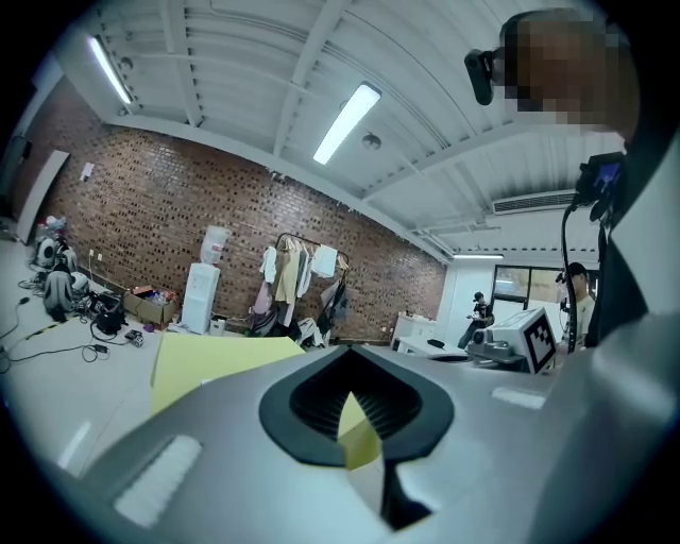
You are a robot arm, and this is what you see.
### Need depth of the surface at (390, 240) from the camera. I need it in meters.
3.284 m.

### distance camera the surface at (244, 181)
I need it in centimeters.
194.1 cm.

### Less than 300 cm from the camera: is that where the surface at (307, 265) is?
Yes.

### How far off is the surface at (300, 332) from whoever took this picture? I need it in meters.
1.939 m.

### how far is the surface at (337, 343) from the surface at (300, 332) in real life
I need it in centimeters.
104.1 cm.

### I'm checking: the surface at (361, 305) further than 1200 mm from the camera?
Yes.

